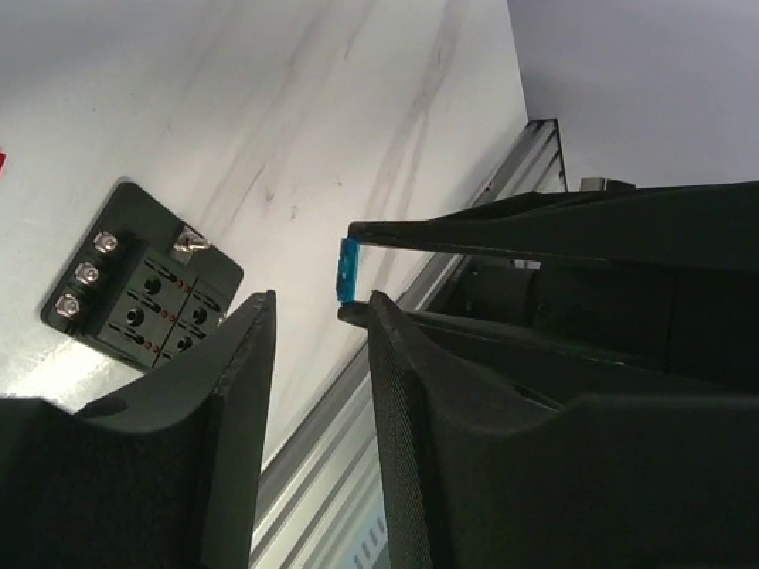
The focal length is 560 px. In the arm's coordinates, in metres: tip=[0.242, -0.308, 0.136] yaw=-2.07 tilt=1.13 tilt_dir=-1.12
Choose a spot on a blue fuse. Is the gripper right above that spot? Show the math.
Blue fuse: at (347, 265)
Going straight down, the gripper lands at: (70, 266)
Error right in the picture ~ 0.019 m
Error up in the picture ~ 0.007 m
Picture right, in the arm's axes = (cos(yaw), sin(yaw)) = (cos(-2.07), sin(-2.07)) = (-0.479, -0.878)
Picture up, in the arm's axes = (-sin(yaw), cos(yaw)) = (0.878, -0.479)
Move = error right * picture right + error up * picture up = 0.019 * (-0.479, -0.878) + 0.007 * (0.878, -0.479) = (-0.003, -0.020) m
New position = tip + move = (0.242, -0.308) + (-0.003, -0.020) = (0.239, -0.328) m
Distance to move = sqrt((-0.003)**2 + (-0.020)**2) = 0.02022 m
Lined up (within 0.02 m)? 0.02022 >= 0.02, so no
